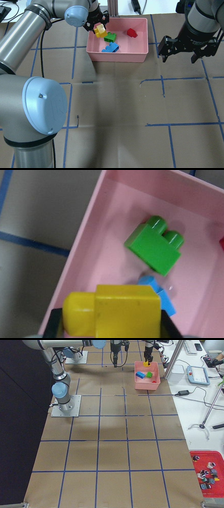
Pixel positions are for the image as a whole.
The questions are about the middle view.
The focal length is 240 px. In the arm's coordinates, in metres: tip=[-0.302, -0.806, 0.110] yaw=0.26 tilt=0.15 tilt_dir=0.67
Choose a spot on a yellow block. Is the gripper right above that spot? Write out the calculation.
Yellow block: at (118, 321)
Going straight down, the gripper lands at: (111, 318)
Offset right in the picture ≈ 0.000 m
Offset up in the picture ≈ 0.006 m
Picture right, in the arm's axes = (cos(yaw), sin(yaw)) = (cos(0.26), sin(0.26)) = (0.966, 0.257)
Picture up, in the arm's axes = (-sin(yaw), cos(yaw)) = (-0.257, 0.966)
Move = offset right × picture right + offset up × picture up = 0.000 × (0.966, 0.257) + 0.006 × (-0.257, 0.966) = (-0.002, 0.006) m
New position = tip + move = (-0.302, -0.806) + (-0.002, 0.006) = (-0.304, -0.800) m
Length of the move = √((-0.002)² + 0.006²) = 0.006 m
Lined up (within 0.02 m)? 0.006 < 0.02, so yes
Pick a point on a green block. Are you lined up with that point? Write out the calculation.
Green block: at (155, 247)
Going straight down, the gripper lands at: (111, 318)
Offset right in the picture ≈ 0.077 m
Offset up in the picture ≈ 0.035 m
Picture right, in the arm's axes = (cos(yaw), sin(yaw)) = (cos(0.26), sin(0.26)) = (0.966, 0.257)
Picture up, in the arm's axes = (-sin(yaw), cos(yaw)) = (-0.257, 0.966)
Move = offset right × picture right + offset up × picture up = 0.077 × (0.966, 0.257) + 0.035 × (-0.257, 0.966) = (0.065, 0.054) m
New position = tip + move = (-0.302, -0.806) + (0.065, 0.054) = (-0.237, -0.752) m
Length of the move = √(0.065² + 0.054²) = 0.085 m
Lined up (within 0.02 m)? 0.085 ≥ 0.02, so no
